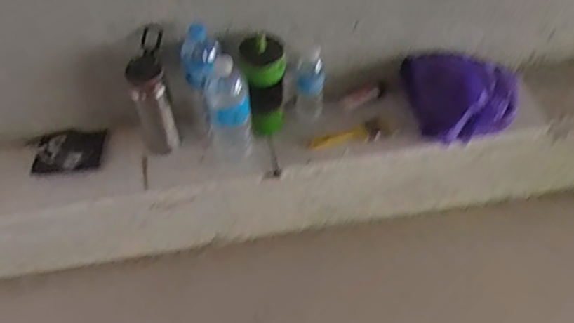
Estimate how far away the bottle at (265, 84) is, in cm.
105.4
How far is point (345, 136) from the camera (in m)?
1.112
